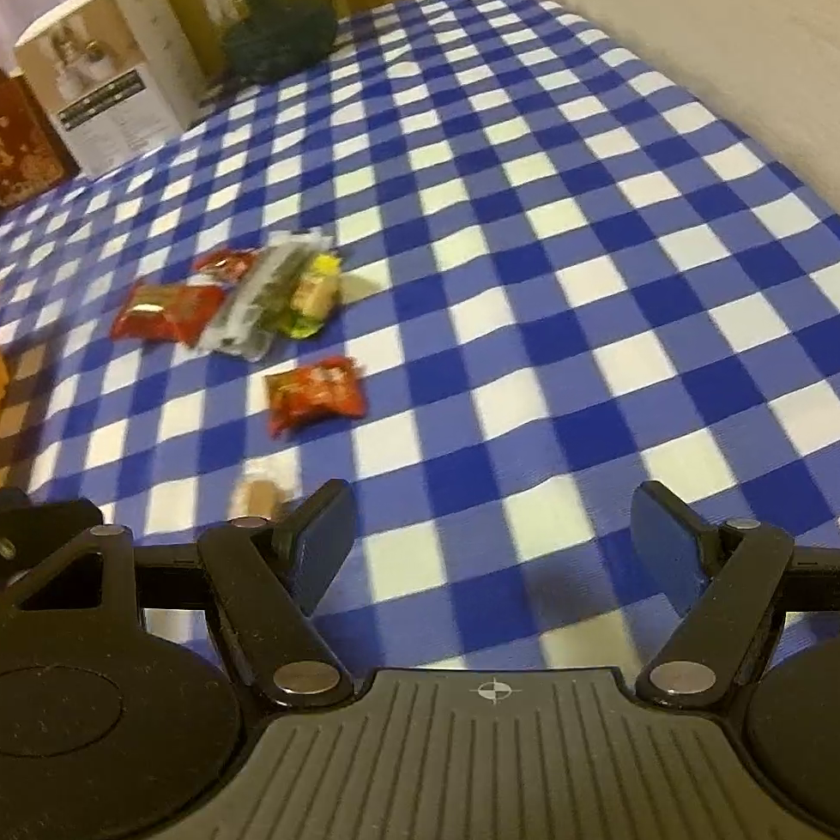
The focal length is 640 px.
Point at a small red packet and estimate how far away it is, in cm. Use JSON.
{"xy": [316, 394], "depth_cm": 27.6}
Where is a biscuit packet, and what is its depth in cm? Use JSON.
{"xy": [257, 497], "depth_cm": 25.1}
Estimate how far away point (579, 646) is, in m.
0.192
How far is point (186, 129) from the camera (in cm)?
58.5
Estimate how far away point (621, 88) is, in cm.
43.0
